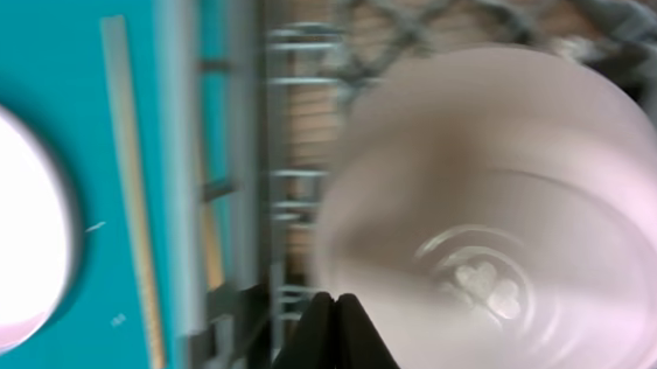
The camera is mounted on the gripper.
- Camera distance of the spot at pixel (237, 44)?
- It's 17.9 cm away.
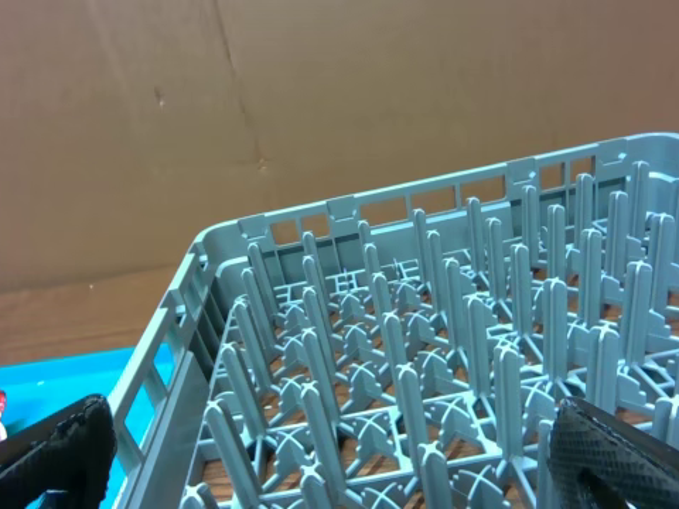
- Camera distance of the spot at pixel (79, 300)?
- It's 62.3 cm away.
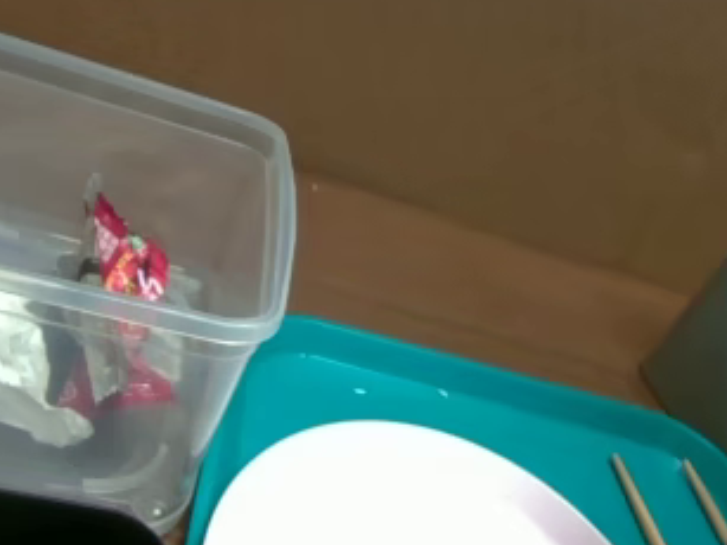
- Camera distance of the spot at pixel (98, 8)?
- It's 55.0 cm away.
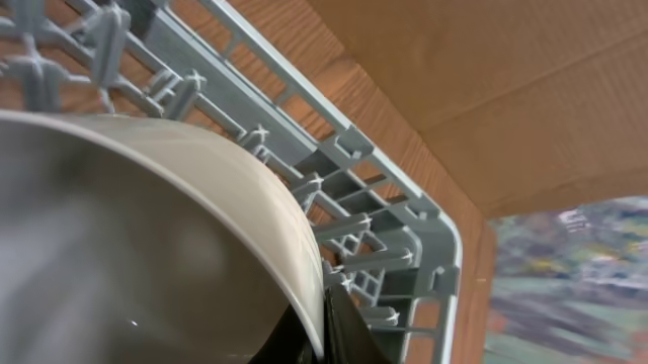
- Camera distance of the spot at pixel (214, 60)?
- It's 24.7 cm away.
